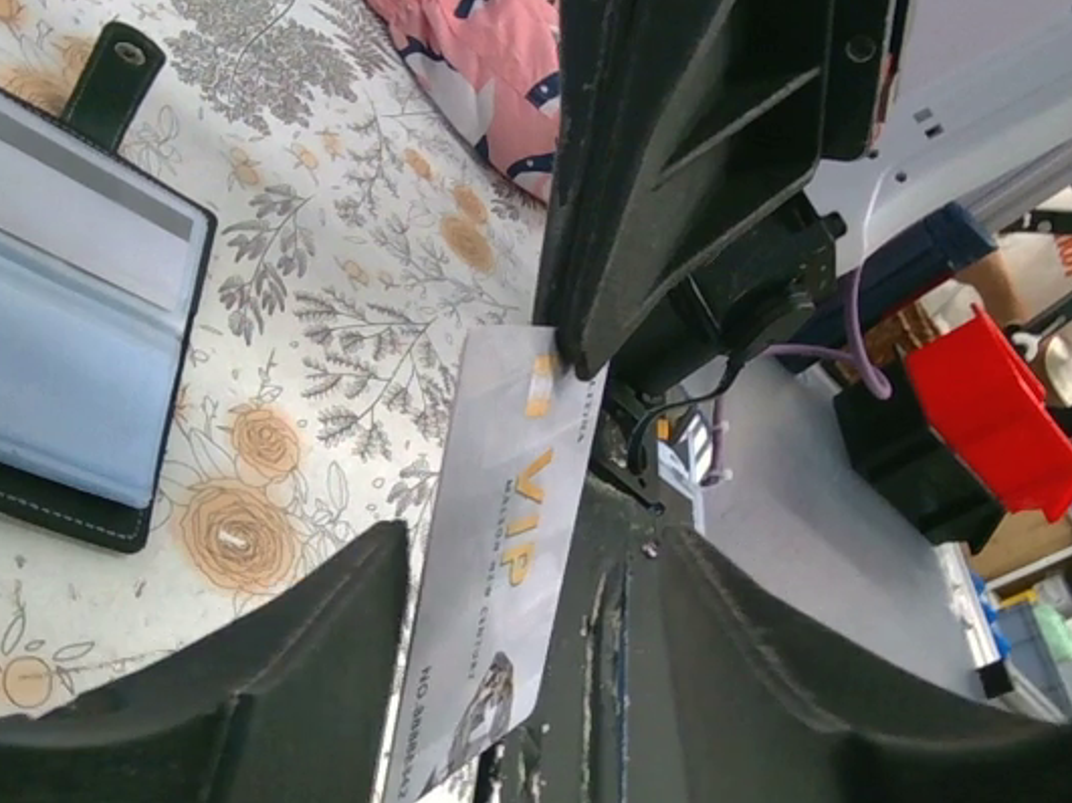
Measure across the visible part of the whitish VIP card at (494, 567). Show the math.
True size ≈ 8.3 cm
Endpoints: (456, 770), (540, 328)
Size in the image = √((540 - 456)² + (770 - 328)²) = 450 px
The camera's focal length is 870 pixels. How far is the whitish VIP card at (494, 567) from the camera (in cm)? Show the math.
Distance from the camera = focal length · true size / size in the image = 870 · 8.3 / 450 = 16.0 cm
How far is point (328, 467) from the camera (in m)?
0.321
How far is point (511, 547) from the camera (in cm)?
15.7
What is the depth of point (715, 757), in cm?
9.6
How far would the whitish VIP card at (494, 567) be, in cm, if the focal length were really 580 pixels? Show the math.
Distance from the camera = focal length · true size / size in the image = 580 · 8.3 / 450 = 10.7 cm
